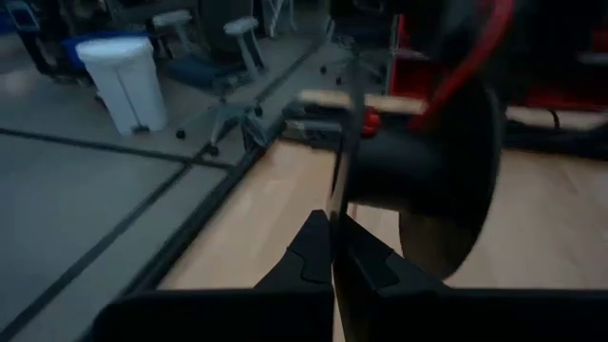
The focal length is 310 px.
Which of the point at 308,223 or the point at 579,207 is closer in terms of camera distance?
the point at 308,223

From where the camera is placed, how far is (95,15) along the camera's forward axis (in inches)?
114.60

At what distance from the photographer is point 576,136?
1.598 feet

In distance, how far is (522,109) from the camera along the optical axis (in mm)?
615

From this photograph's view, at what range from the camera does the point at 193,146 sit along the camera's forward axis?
6.812 ft

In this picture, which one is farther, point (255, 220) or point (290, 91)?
point (290, 91)

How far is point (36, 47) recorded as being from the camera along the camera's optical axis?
9.892ft

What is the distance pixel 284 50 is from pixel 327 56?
2.061 ft

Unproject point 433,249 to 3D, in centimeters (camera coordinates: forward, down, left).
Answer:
(10.9, 2.7, -4.6)

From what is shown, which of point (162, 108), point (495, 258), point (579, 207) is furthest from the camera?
point (162, 108)

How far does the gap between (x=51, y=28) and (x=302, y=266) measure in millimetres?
3886

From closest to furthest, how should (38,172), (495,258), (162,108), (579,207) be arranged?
(495,258) < (579,207) < (38,172) < (162,108)

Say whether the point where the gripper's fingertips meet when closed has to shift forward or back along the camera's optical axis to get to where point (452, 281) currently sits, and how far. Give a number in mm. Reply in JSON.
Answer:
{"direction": "forward", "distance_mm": 211}

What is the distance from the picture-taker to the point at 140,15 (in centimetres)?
279.6

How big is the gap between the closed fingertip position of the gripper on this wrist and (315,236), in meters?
0.027

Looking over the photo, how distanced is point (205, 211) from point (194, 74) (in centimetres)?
164.0

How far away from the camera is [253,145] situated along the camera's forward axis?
52.7 centimetres

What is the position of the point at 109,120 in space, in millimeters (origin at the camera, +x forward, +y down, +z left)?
(2464, -432, 1587)

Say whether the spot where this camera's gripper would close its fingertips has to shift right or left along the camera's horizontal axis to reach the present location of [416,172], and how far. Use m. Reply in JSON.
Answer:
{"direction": "right", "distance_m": 0.028}

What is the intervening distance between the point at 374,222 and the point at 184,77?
71.49 inches

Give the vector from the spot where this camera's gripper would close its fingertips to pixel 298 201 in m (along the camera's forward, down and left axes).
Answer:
(0.326, 0.021, 0.020)

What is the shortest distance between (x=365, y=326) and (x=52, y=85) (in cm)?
423.4

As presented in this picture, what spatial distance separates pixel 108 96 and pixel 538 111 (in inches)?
94.31

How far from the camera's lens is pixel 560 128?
0.529 m

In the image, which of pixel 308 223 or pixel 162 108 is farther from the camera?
pixel 162 108

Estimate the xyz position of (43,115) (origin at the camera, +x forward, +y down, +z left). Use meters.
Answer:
(2.603, -0.499, 2.251)

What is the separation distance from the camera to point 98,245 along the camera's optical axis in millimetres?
1394
